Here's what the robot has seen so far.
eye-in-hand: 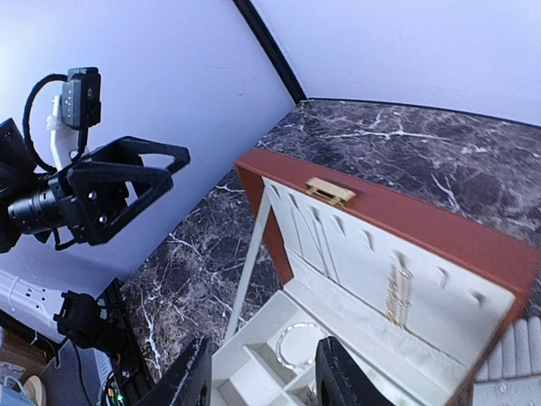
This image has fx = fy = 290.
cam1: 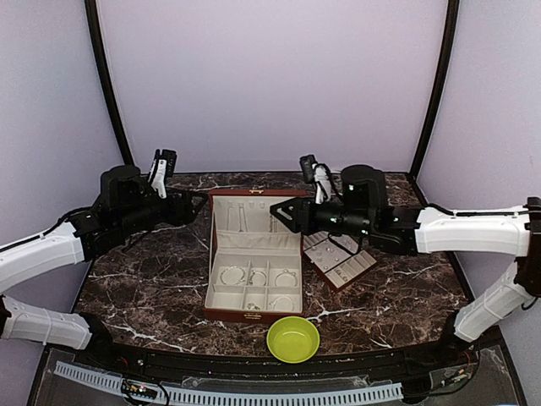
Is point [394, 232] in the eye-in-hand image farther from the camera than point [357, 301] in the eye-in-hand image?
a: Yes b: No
b: No
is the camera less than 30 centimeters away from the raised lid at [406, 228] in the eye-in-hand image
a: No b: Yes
b: Yes
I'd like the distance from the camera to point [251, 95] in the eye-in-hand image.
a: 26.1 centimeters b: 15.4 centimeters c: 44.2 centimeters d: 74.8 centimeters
d: 74.8 centimeters
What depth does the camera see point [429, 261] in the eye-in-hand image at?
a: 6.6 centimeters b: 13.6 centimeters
b: 13.6 centimeters
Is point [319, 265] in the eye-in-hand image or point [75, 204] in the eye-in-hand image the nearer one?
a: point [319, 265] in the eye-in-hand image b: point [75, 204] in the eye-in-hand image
b: point [75, 204] in the eye-in-hand image
